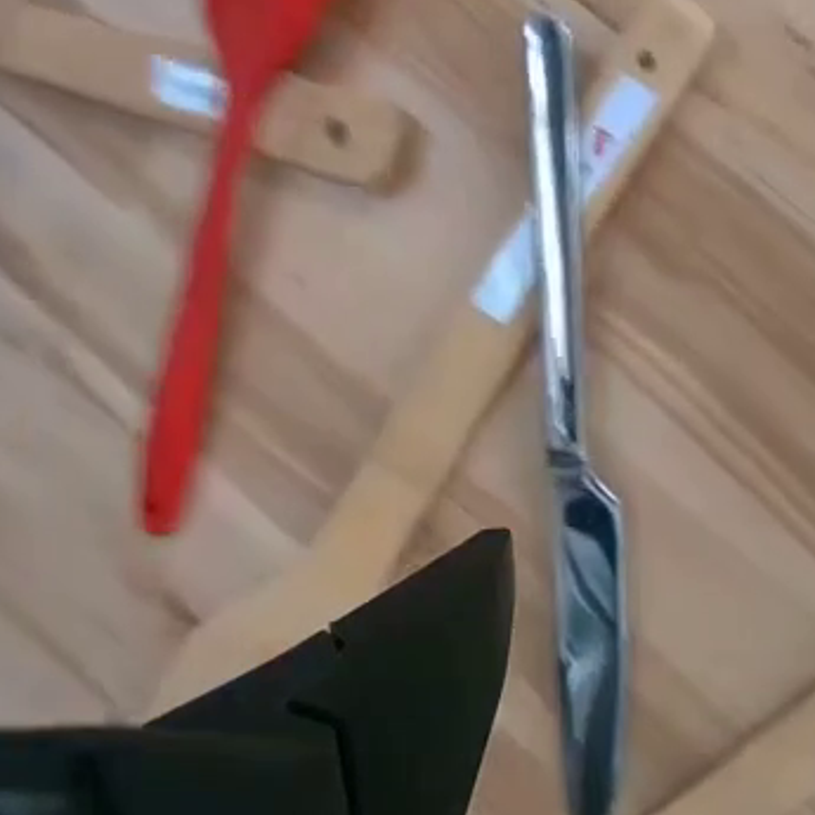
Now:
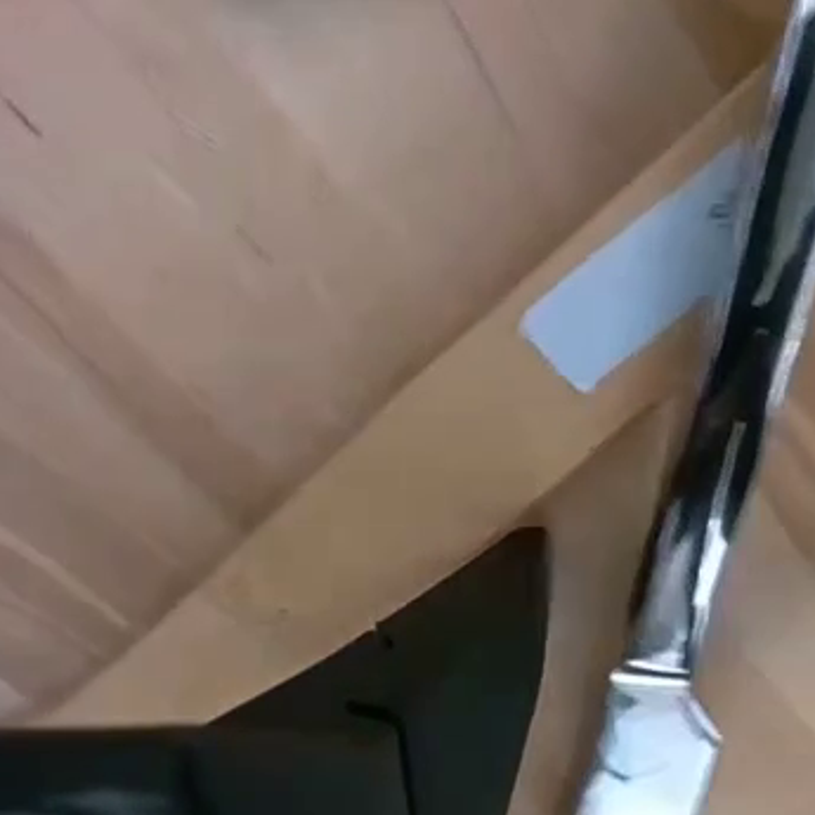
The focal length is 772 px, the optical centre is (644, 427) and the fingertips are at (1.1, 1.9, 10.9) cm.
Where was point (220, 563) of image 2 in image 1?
[371, 449]
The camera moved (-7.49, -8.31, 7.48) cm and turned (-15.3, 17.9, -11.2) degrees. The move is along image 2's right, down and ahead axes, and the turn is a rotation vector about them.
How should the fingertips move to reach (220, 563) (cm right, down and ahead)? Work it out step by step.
Same point in image 1: (371, 449)
Lens distortion: small
Corrected for the turn = (371, 449) rotated by (15.3, -17.9, 11.2) degrees = (58, 128)
Disparity in y = 128 - 563 = -435 px
Pixels from centre = 128 - 427 = -299 px
Depth = (focal length × move down - pixels from centre × move ahead) / disparity = (772 × (-8.31) - (-299) × 7.48) / (-435) = (-6415.32 - (-2236.52)) / (-435) = -4178.8 / (-435) = 9.6 cm
Right of the camera = (x - centre x) × depth / focal length = (220 - 644) × 9.6 / 772 = -5.3 cm
Down from the camera = (y - centre y) × depth / focal length = (563 - 427) × 9.6 / 772 = 1.7 cm
Offset = (right, down, depth) - fingertips = (-5.3, 1.7, 9.6) - (1.1, 1.9, 10.9) = (-6.4, -0.2, -1.3) cm
Between the fingers? no
